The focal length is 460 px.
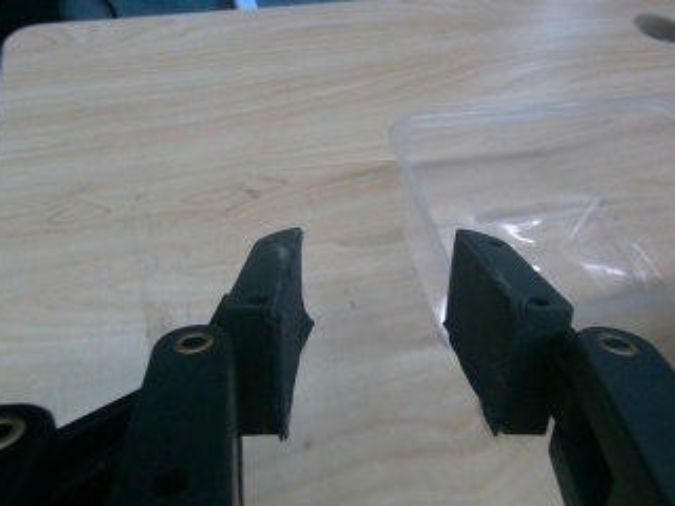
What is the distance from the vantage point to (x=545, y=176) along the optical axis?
0.978 ft

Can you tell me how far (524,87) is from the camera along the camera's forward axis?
0.352m

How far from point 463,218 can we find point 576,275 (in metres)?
0.070

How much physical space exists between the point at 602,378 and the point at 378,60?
33.6cm

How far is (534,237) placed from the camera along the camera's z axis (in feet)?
0.880

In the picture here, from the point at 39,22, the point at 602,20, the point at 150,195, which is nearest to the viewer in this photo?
the point at 150,195

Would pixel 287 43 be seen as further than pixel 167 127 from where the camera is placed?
Yes

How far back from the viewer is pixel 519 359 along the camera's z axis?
0.254 feet

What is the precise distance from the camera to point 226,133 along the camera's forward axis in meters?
0.294

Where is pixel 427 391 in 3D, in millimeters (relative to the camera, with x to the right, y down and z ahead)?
(41, 64, 211)

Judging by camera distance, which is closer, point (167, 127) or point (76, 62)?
point (167, 127)

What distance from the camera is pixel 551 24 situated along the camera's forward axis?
41.1 cm

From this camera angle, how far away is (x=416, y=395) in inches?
8.23

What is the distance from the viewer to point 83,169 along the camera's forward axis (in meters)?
0.267

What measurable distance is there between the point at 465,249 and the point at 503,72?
12.46 inches

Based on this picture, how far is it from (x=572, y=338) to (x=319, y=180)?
8.60 inches

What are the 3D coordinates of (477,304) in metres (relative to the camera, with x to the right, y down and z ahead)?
(0.028, 0.010, 0.091)
